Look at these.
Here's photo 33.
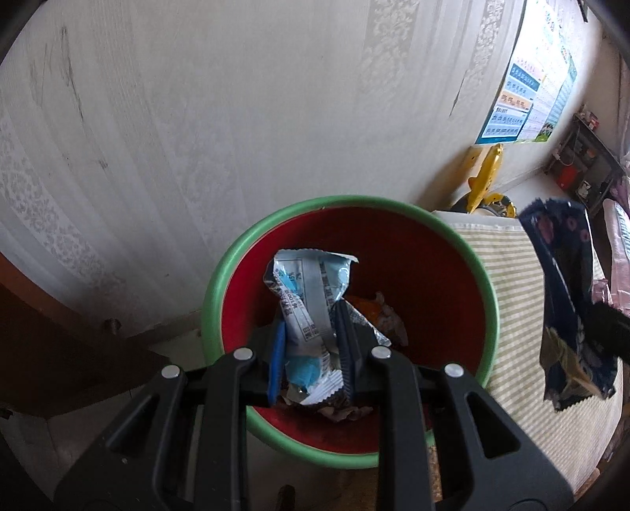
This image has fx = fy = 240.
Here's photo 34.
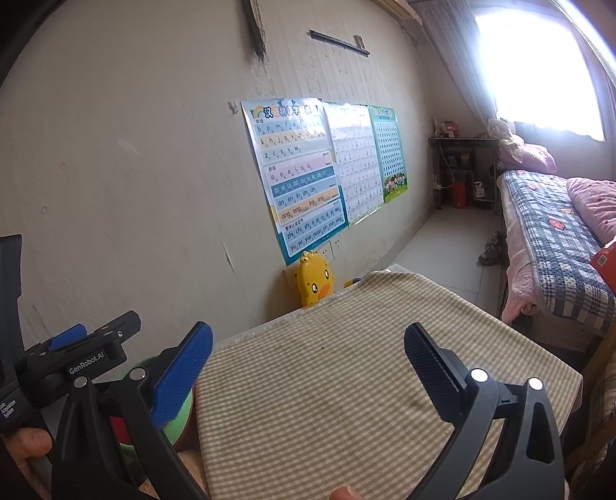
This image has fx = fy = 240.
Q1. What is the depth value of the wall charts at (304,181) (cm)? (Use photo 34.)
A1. That's 84 cm.

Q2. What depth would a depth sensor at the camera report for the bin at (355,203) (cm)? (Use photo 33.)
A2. I'd say 24 cm.

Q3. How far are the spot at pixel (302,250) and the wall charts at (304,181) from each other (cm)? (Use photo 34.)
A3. Roughly 26 cm.

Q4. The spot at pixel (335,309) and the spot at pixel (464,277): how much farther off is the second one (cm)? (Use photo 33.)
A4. The spot at pixel (464,277) is 9 cm farther back.

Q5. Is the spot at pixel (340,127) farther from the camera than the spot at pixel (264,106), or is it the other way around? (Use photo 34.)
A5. The spot at pixel (340,127) is the farther one.

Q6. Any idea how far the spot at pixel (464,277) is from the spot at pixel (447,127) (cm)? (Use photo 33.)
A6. 40 cm or so.

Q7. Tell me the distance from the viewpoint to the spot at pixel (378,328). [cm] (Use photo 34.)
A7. Depth: 41 cm.

